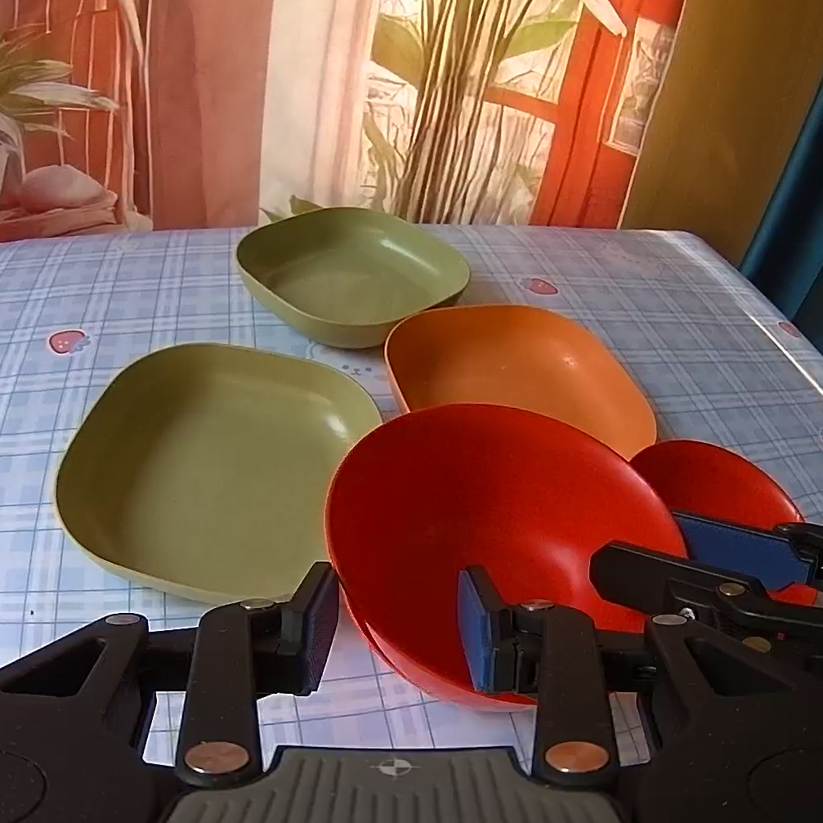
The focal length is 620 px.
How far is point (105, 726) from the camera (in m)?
0.062
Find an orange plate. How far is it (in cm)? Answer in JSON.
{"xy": [528, 358], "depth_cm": 37.7}
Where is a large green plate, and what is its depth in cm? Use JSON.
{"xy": [342, 277], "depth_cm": 42.5}
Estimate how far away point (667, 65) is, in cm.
48.5
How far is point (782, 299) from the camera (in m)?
0.666
